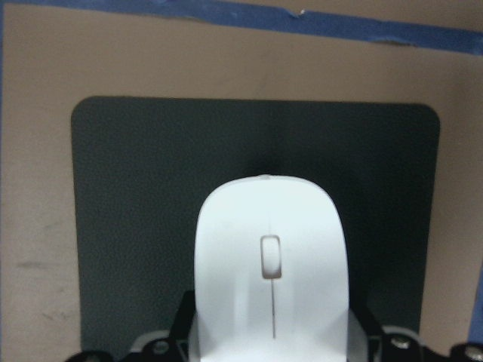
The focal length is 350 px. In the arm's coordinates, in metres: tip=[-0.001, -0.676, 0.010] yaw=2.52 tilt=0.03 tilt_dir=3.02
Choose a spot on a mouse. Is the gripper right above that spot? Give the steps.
Mouse: at (272, 278)
Spot straight below the gripper: (269, 309)
Offset right in the picture ~ -0.001 m
Offset up in the picture ~ 0.022 m
Picture right, in the arm's axes = (cos(yaw), sin(yaw)) = (cos(2.52), sin(2.52)) = (-0.813, 0.582)
Picture up, in the arm's axes = (-sin(yaw), cos(yaw)) = (-0.582, -0.813)
Move = offset right * picture right + offset up * picture up = -0.001 * (-0.813, 0.582) + 0.022 * (-0.582, -0.813) = (-0.012, -0.018) m
Goal = tip + move = (-0.001, -0.676) + (-0.012, -0.018) = (-0.013, -0.694) m
Distance to move = sqrt((-0.012)**2 + (-0.018)**2) = 0.022 m
Lined up (within 0.02 m)? 0.022 >= 0.02, so no
